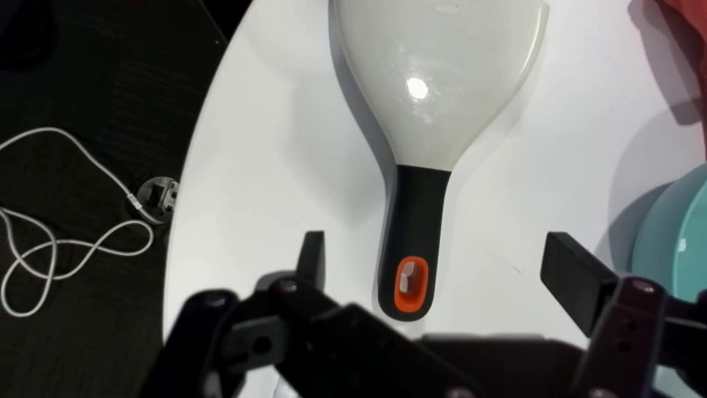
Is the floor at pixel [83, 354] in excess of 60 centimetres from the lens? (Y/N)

Y.

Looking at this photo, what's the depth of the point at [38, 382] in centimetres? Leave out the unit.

97.4

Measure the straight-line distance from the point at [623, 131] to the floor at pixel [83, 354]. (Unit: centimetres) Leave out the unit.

117.7

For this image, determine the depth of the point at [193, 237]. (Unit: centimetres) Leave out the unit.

27.7

